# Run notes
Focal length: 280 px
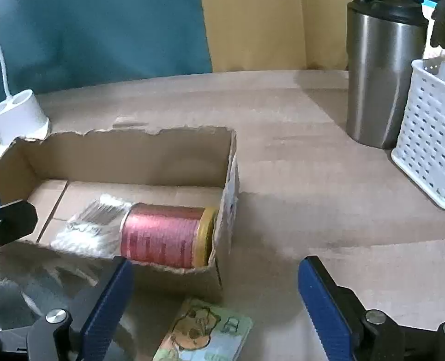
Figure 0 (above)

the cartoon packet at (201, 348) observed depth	0.152 metres
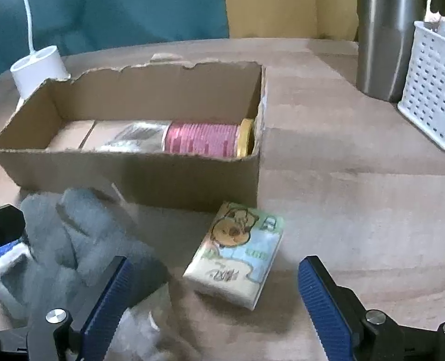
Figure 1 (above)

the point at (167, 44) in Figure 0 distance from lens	0.449 metres
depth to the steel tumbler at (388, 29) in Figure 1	0.246 metres
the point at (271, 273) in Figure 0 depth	0.210 metres
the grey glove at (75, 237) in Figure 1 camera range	0.177 metres
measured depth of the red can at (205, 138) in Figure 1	0.196 metres
